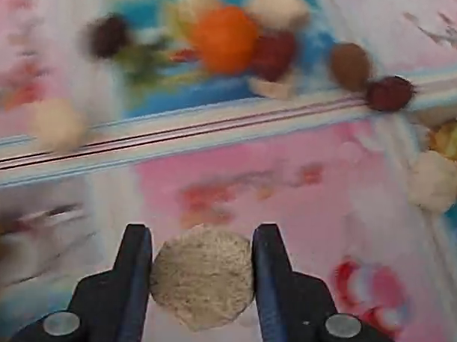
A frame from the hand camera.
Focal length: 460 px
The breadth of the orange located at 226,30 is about 3.0 centimeters.
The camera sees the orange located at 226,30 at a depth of 20.8 centimeters.
